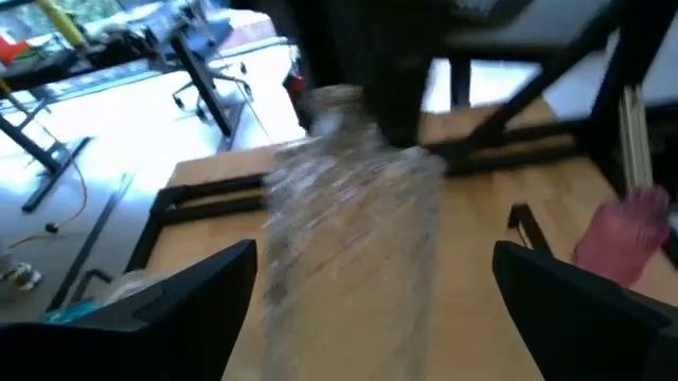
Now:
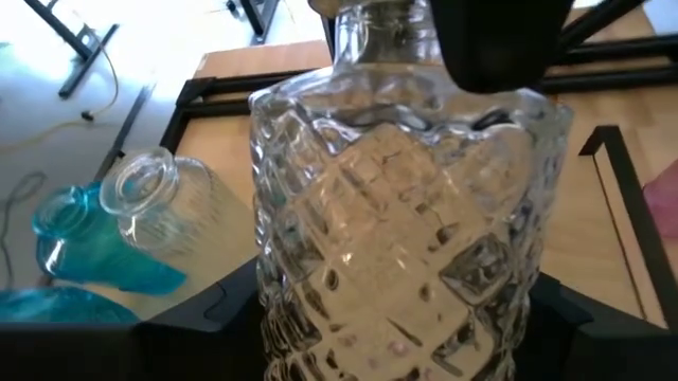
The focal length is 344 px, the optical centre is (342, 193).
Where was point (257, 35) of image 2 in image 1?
[226, 136]
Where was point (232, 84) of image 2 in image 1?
[203, 189]
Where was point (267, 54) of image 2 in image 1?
[234, 159]
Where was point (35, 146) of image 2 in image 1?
out of view
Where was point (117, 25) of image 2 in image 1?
[90, 138]
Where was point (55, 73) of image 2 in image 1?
[19, 189]
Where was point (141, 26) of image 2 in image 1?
[112, 138]
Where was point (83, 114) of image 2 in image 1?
[47, 227]
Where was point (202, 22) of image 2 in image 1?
[172, 129]
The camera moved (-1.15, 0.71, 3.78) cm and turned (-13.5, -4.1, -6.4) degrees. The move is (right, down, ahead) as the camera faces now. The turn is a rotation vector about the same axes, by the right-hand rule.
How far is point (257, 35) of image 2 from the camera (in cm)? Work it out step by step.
Match in image 1: (226, 136)
Lens distortion: small
Corrected for the turn = (226, 136) rotated by (13.5, 4.1, 6.4) degrees = (257, 38)
Parallax in y = 38 - 35 = 3 px, too small to triangulate
Depth: about 206.4 cm
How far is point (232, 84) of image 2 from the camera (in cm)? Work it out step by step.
Match in image 1: (203, 189)
Lens distortion: small
Corrected for the turn = (203, 189) rotated by (13.5, 4.1, 6.4) degrees = (232, 93)
Parallax in y = 93 - 84 = 9 px, too small to triangulate
Depth: about 58.9 cm
